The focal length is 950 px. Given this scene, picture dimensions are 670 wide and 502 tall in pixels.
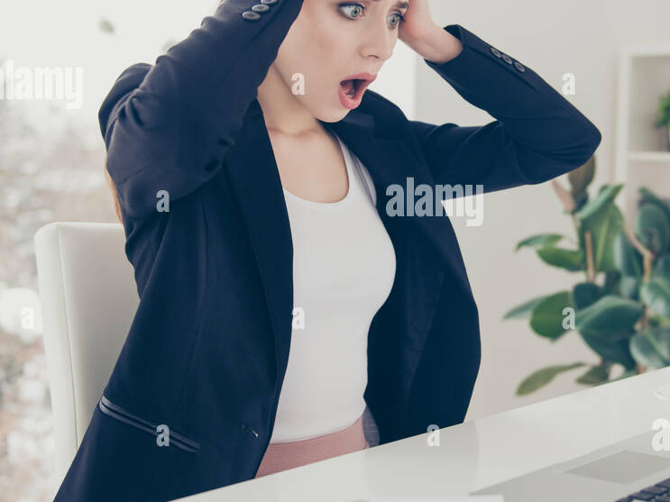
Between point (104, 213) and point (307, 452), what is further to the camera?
point (104, 213)

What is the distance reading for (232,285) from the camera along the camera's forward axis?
123 cm

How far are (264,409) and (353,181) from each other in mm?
411

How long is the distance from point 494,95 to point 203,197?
53 cm

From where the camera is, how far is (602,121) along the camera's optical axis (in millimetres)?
3182

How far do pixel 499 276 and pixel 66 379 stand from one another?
70.3 inches

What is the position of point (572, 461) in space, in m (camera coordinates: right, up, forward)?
(0.23, -0.21, 0.92)

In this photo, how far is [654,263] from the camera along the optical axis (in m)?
2.50

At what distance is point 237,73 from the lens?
119 cm

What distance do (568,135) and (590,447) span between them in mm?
723

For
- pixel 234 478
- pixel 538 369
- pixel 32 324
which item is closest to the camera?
pixel 234 478

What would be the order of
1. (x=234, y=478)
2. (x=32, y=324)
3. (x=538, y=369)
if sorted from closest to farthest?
(x=234, y=478)
(x=32, y=324)
(x=538, y=369)

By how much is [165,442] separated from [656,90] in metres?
2.58

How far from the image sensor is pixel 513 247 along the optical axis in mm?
2879

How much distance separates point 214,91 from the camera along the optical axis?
1.17 metres

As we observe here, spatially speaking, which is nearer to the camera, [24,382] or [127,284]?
[127,284]

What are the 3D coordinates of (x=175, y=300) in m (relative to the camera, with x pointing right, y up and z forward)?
(-0.20, -0.06, 1.20)

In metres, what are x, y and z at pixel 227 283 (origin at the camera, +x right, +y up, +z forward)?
(-0.13, -0.04, 1.23)

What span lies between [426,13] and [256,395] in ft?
2.19

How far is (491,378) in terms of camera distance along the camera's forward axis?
9.28ft

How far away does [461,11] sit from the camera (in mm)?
2615

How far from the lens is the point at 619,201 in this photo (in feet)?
10.5

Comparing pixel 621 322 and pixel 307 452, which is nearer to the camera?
pixel 307 452
